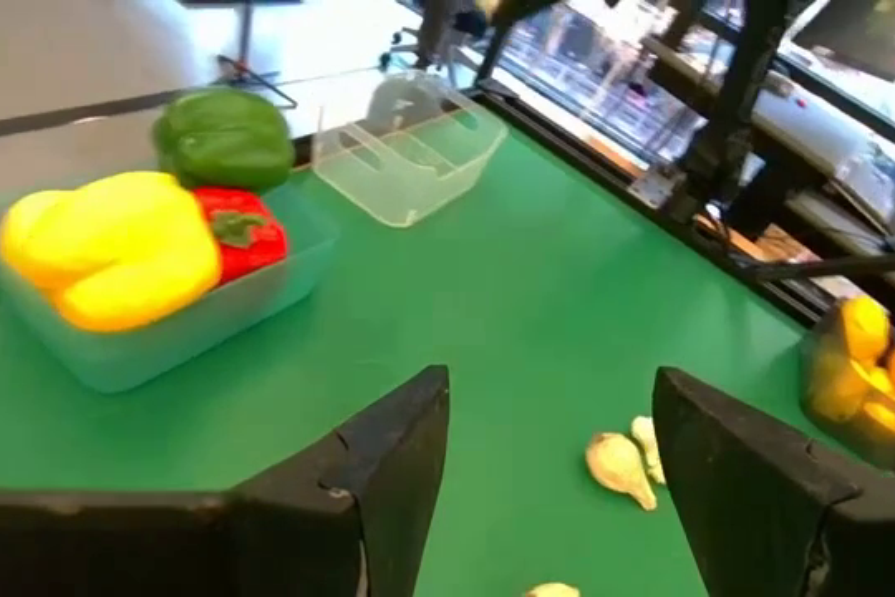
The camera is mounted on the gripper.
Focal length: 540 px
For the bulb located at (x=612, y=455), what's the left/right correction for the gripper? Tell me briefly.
Close to 3.3in to the right.
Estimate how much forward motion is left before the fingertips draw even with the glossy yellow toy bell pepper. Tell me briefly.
5.7in in the pointing direction.
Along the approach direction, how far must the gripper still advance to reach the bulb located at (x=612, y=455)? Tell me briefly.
10.0in ahead.
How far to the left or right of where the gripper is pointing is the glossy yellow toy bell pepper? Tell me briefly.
7.4in to the left, more or less.
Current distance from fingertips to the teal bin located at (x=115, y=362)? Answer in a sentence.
The teal bin is 11.5in away.
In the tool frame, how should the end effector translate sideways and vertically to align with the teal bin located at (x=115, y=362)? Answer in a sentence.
Move 8.7in to the left and 3.0in down.
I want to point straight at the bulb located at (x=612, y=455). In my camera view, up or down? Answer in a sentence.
Move the hand down.
